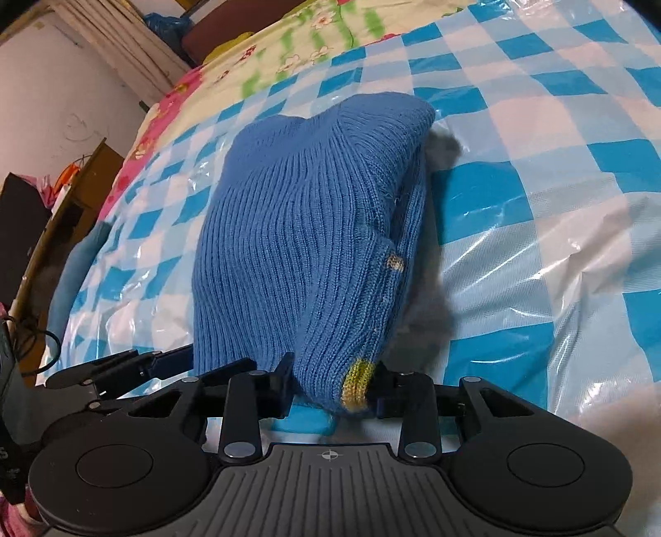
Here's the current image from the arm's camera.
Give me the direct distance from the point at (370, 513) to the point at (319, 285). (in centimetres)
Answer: About 10cm.
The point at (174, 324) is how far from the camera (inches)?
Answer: It's 10in away.
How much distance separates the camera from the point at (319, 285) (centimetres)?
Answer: Depth: 13cm.
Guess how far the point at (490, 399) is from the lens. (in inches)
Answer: It's roughly 3in from the lens.
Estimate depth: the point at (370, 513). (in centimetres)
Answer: 4cm.
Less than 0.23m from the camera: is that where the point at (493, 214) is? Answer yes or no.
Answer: Yes.
